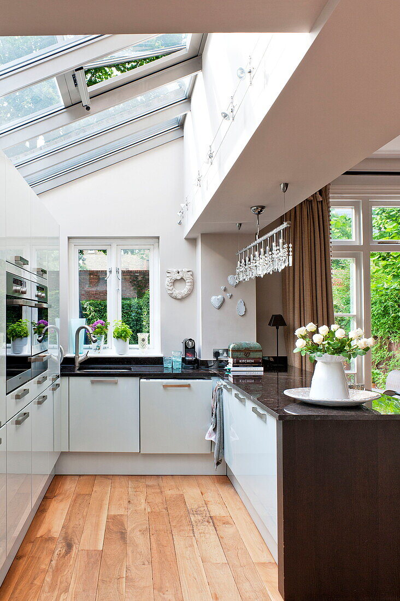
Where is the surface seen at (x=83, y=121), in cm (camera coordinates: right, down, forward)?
(-87, -135, 365)

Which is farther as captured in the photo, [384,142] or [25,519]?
[25,519]

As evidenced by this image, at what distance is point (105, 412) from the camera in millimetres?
3967

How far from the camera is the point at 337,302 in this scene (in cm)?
509

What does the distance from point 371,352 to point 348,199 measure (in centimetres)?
163

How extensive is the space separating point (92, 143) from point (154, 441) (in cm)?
255

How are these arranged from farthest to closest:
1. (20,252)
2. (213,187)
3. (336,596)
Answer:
(213,187), (20,252), (336,596)

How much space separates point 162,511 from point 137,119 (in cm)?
305

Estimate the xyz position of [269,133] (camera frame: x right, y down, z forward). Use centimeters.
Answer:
(29, -71, 208)

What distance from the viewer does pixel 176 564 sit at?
251 cm

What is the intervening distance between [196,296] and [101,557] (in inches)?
103

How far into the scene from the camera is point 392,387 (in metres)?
3.56

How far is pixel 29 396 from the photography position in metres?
2.80

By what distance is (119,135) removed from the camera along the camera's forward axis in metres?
4.16

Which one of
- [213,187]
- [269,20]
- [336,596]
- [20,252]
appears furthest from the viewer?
[213,187]

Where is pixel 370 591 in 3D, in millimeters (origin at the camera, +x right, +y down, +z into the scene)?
(747, 1276, 2135)

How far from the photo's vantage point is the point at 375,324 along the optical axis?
5.35 m

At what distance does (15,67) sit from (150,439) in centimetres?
278

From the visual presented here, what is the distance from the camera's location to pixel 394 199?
200 inches

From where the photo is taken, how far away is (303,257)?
4680 millimetres

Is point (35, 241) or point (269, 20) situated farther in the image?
point (35, 241)

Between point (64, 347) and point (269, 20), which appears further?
point (64, 347)

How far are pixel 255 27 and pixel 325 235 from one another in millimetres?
3362
